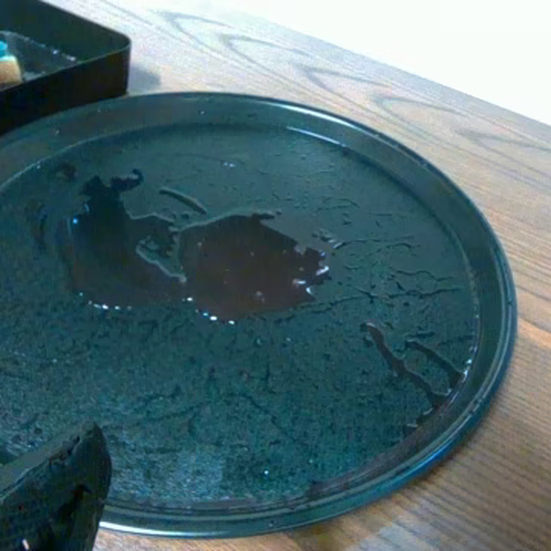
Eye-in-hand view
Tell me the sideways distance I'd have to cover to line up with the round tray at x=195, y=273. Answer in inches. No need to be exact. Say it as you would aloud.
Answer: four inches left
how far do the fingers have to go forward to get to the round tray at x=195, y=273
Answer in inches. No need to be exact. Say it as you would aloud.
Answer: eight inches
